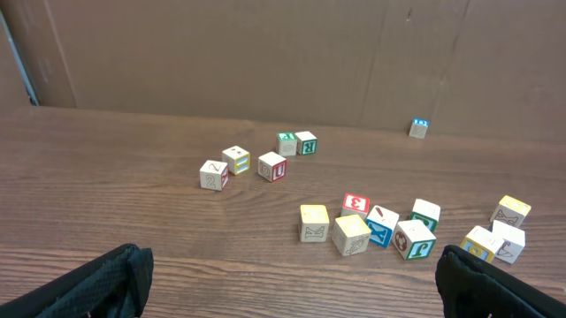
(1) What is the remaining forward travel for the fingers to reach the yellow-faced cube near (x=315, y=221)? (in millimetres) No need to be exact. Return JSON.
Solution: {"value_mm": 182}
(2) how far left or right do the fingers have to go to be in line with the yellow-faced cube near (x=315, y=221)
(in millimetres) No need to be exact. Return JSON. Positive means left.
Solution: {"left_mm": -35}
